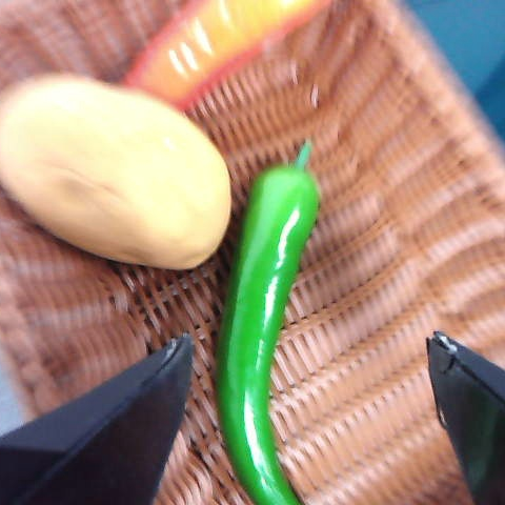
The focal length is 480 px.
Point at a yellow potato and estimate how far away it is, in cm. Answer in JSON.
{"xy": [105, 174], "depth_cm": 17.9}
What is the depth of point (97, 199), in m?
0.18
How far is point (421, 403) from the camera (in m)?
0.23
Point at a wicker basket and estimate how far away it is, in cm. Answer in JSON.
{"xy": [409, 264], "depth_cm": 24.7}
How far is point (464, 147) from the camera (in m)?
0.21
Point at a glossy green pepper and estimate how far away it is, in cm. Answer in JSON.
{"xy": [263, 317], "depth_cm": 20.8}
